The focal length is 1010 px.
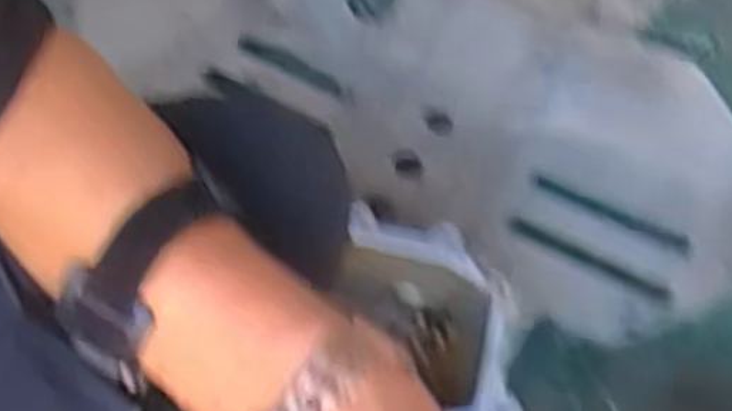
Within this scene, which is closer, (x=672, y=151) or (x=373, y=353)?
(x=373, y=353)

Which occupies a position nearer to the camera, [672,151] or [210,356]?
[210,356]

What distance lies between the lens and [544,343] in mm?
859

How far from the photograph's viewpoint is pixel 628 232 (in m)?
0.913

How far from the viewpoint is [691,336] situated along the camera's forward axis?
2.861 feet

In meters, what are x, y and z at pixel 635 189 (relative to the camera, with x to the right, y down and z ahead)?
(0.239, -0.015, 0.928)

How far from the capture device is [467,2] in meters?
1.014

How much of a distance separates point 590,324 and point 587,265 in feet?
0.212

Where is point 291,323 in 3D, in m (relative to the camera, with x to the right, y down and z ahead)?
(-0.025, 0.040, 0.340)

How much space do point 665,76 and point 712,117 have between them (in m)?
0.058

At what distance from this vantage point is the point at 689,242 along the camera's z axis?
90.7cm

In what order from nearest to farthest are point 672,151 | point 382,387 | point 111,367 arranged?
point 382,387 < point 111,367 < point 672,151

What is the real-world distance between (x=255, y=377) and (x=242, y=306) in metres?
0.024

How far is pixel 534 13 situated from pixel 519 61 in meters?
0.051

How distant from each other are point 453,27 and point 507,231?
9.54 inches

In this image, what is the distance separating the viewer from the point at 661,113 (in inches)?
38.14

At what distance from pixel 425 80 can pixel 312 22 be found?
0.135 metres

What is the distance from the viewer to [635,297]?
0.864 meters

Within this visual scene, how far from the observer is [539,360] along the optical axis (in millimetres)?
854

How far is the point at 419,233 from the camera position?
740mm

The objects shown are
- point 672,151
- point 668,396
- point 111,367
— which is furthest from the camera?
point 672,151

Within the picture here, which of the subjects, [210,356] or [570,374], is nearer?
[210,356]

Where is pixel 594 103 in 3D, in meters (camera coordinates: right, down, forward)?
(0.215, -0.097, 0.976)
